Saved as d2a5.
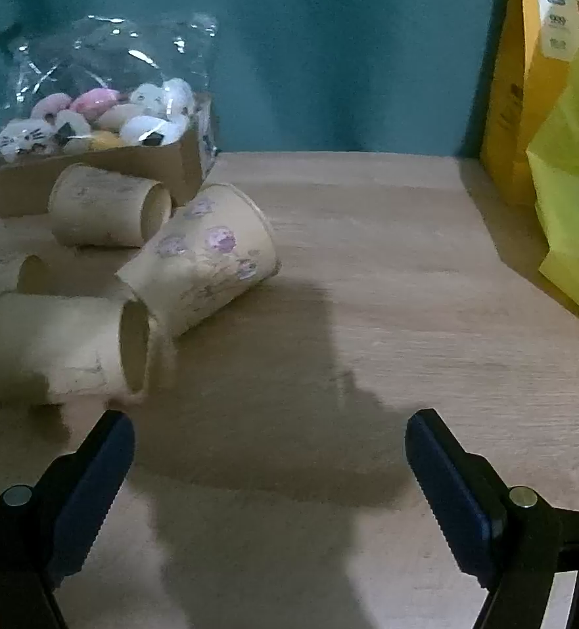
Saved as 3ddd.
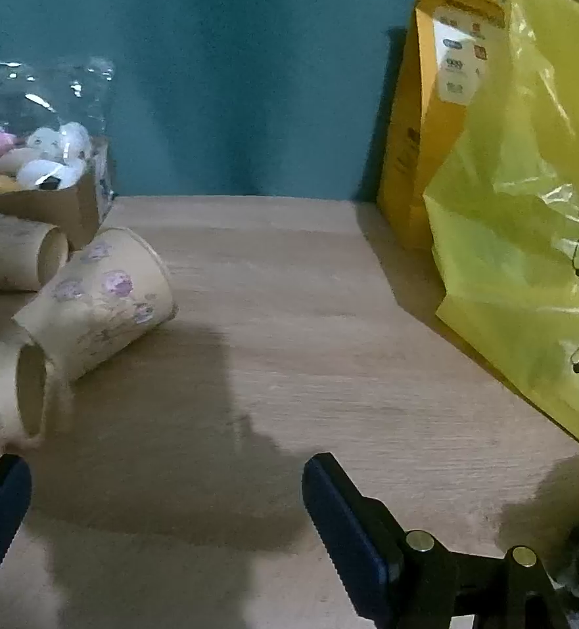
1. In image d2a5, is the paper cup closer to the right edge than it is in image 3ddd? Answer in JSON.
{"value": "yes"}
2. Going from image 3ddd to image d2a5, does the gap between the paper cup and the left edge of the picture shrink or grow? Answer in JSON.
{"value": "grow"}
